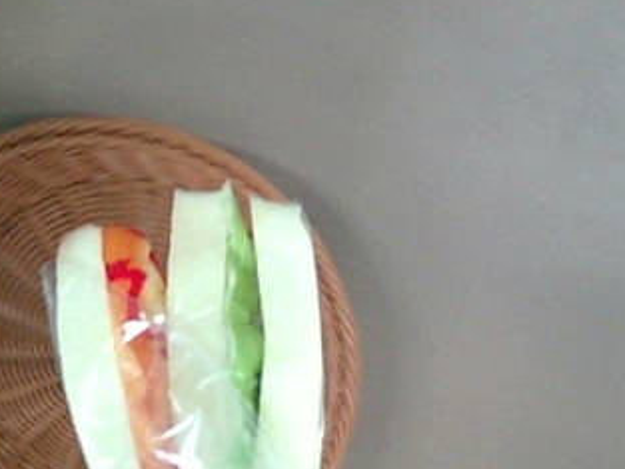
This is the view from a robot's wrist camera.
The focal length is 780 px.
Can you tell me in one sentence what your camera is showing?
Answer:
A sandwich in clear plastic wrap, with orange-red and green fillings between slices of white bread, sits in a round brown woven basket on a plain grey surface.
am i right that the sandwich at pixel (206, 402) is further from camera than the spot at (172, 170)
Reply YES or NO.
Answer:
NO
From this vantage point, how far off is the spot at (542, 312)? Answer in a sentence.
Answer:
I'd estimate 488 millimeters.
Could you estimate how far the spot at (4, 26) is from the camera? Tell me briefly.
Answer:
Roughly 477 millimeters.
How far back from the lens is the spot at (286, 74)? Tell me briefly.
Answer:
About 473 millimeters from the camera.
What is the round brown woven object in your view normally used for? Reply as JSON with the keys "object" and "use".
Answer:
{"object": "woven basket", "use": "holding or serving items such as bread, fruit or snacks"}
